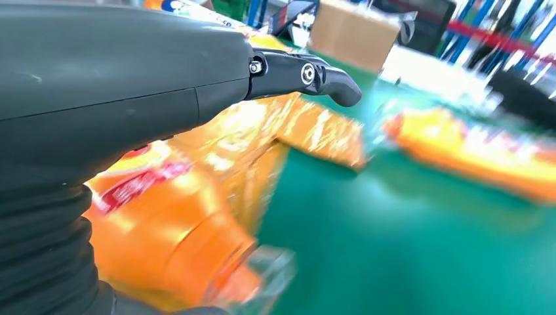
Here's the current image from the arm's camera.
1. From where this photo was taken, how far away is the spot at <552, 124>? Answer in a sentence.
The spot at <552, 124> lies at roughly 0.635 meters from the camera.
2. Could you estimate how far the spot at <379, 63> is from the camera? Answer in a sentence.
From the look of it, the spot at <379, 63> is 0.655 meters from the camera.
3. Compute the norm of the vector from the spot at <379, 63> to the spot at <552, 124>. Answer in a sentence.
The estimated distance from the spot at <552, 124> to the spot at <379, 63> is 0.409 meters.
